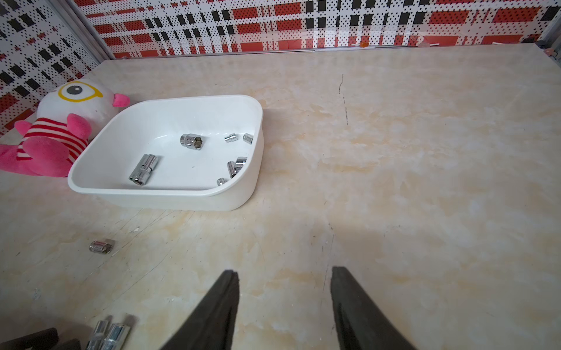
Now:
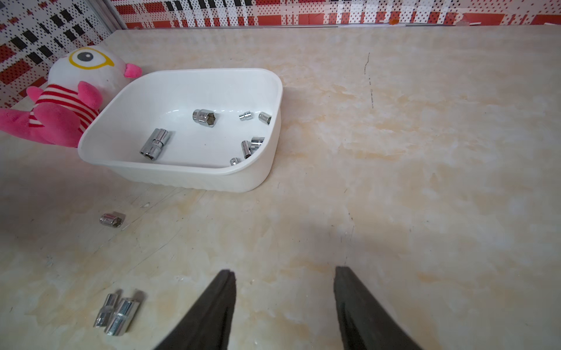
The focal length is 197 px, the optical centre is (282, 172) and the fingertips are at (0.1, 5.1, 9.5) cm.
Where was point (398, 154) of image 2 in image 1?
[371, 166]
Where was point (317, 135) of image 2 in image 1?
[298, 152]
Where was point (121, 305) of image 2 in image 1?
[112, 330]
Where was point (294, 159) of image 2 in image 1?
[277, 176]
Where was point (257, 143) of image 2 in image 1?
[242, 163]
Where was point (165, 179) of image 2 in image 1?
[154, 203]
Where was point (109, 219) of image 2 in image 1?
[98, 246]
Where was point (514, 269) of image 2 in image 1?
[476, 264]
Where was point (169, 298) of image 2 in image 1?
[160, 320]
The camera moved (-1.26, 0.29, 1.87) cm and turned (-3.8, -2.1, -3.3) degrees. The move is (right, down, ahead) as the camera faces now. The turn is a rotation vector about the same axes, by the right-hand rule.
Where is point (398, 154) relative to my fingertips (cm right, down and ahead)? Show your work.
Match in image 1: (371, 166)
Lens distortion: small
Corrected for the turn = (371, 166) rotated by (3.8, 2.1, 3.3) degrees = (381, 158)
Disparity in x = 381 - 398 = -17 px
Pixels from centre = 381 - 282 = 99 px
Depth = (focal length * move right - pixels from centre * move ahead) / disparity = (197 * (-1.26) - 99 * 1.87) / (-17) = (-248.22 - 185.13) / (-17) = -433.35 / (-17) = 25.5 cm
Right of the camera ~ 15.0 cm
Down from the camera ~ -2.1 cm
From the fingertips = (right, down, depth) - fingertips = (15.0, -2.1, 25.5) - (0.1, 5.1, 9.5) = (14.9, -7.2, 16.0) cm
Between the fingers? no
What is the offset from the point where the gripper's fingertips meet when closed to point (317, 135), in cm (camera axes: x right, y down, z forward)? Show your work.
Match in image 1: (298, 152)
Lens distortion: small
Corrected for the turn = (298, 152) rotated by (3.8, 2.1, 3.3) degrees = (307, 140)
Disparity in x = 307 - 317 = -10 px
Pixels from centre = 307 - 282 = 25 px
Depth = (focal length * move right - pixels from centre * move ahead) / disparity = (197 * (-1.26) - 25 * 1.87) / (-10) = (-248.22 - 46.75) / (-10) = -294.97 / (-10) = 29.5 cm
Right of the camera ~ 5.2 cm
Down from the camera ~ -5.1 cm
From the fingertips = (right, down, depth) - fingertips = (5.2, -5.1, 29.5) - (0.1, 5.1, 9.5) = (5.1, -10.2, 20.0) cm
Between the fingers? no
